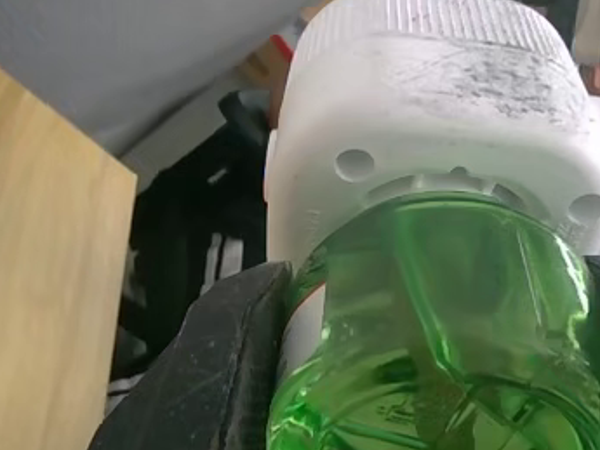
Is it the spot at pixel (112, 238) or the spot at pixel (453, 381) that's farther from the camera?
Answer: The spot at pixel (112, 238).
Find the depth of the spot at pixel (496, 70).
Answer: 96 mm.
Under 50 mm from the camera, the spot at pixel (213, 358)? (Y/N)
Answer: N.
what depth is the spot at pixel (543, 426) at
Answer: 71 mm.
